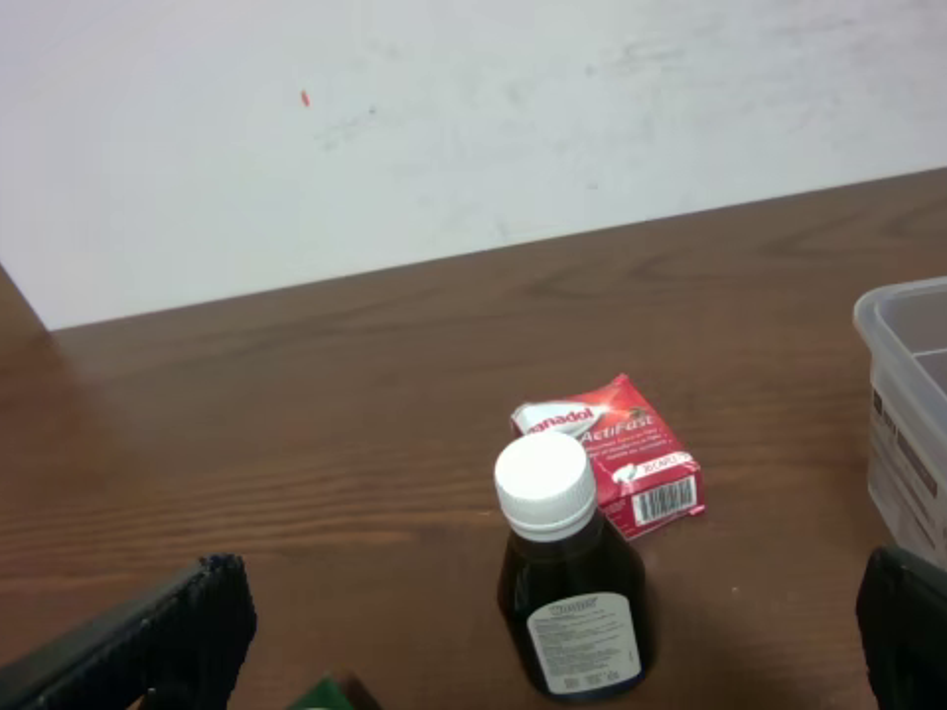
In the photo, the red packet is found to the right of the gripper.
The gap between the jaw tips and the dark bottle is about 12 cm.
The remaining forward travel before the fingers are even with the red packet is 17 cm.
